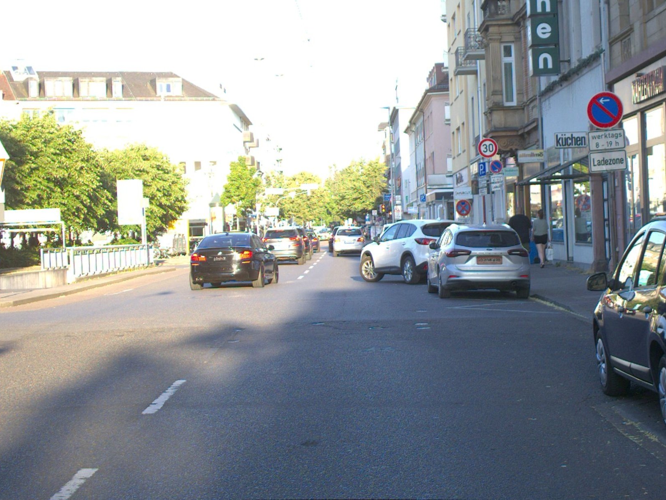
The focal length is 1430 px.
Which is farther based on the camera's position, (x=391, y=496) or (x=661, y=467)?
(x=661, y=467)

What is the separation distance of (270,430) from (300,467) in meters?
1.58

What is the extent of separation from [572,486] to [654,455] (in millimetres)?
1426

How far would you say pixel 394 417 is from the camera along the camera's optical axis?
1122 cm

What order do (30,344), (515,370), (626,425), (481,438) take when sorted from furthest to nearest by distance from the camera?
(30,344), (515,370), (626,425), (481,438)

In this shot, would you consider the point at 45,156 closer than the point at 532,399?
No

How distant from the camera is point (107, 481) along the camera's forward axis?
335 inches

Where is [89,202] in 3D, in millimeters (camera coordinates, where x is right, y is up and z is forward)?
(-12966, 2517, 76017)

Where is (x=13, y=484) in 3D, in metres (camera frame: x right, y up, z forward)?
(-1.89, -1.38, 8.49)

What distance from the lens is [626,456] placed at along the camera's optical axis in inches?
373

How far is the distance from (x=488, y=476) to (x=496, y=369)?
569 centimetres

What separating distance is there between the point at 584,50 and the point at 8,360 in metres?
24.6

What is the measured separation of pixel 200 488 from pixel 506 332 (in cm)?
1128

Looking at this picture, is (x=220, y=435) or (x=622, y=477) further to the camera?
(x=220, y=435)

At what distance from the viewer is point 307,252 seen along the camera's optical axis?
6136 cm

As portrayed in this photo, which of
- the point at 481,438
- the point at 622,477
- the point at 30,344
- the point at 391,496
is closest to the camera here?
the point at 391,496

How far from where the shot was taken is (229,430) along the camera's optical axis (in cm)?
1052

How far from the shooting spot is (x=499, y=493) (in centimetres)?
817

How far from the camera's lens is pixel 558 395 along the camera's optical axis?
12.6 meters

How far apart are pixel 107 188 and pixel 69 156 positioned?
4408 millimetres

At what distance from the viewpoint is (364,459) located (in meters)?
9.34

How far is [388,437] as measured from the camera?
1023 centimetres

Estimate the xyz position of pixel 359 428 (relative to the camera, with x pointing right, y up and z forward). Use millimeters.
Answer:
(197, -1332, 10723)
